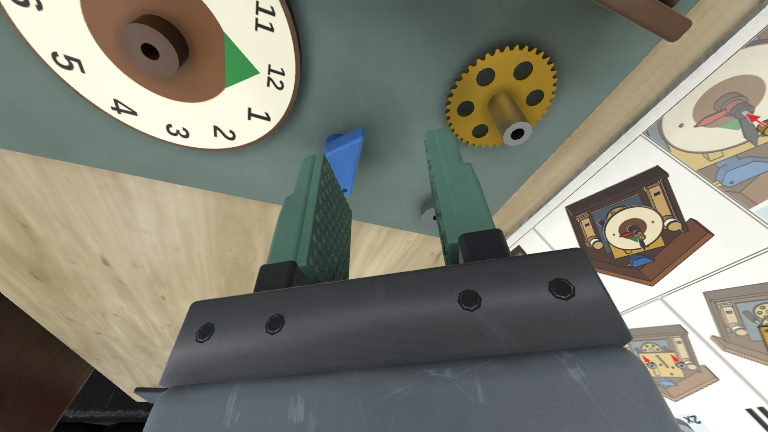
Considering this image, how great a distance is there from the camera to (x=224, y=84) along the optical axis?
0.154 m

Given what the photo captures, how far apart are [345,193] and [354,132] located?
40 millimetres

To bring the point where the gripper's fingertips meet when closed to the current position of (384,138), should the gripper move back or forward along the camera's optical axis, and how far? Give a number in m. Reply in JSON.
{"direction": "forward", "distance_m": 0.059}

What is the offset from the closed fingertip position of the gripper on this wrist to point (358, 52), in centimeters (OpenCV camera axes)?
(-1.3, -6.5, 2.0)

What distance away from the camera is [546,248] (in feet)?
0.842

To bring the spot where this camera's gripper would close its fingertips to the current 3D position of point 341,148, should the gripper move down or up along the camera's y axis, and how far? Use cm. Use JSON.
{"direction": "up", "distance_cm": 1.9}

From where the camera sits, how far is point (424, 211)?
0.738ft

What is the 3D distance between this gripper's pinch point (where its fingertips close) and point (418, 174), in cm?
8.7

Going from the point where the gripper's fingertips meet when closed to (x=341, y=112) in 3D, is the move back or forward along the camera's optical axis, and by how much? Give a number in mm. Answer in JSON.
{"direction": "forward", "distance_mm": 44}

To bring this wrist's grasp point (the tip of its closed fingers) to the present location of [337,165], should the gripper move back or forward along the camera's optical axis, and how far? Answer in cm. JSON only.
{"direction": "forward", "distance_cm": 3.8}

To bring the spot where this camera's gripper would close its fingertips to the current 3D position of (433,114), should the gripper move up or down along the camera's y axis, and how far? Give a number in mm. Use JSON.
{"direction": "up", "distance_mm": 44}

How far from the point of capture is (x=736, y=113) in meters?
0.160

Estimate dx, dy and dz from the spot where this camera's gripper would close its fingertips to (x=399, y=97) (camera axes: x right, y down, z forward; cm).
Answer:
(0.9, -5.0, 3.9)

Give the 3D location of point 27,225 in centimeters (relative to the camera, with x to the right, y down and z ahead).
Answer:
(-30.3, 0.8, 25.3)

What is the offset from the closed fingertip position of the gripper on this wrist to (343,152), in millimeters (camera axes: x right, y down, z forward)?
(-22, -18, 32)

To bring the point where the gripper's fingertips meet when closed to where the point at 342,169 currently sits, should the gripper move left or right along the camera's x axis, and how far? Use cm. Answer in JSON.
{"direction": "left", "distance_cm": 2.4}

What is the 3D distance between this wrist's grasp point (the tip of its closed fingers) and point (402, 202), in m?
0.105

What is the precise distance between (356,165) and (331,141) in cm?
1.9

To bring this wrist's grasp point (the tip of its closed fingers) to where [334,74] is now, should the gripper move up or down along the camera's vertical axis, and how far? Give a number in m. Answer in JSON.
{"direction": "up", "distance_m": 0.058}

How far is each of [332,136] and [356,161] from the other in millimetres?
30
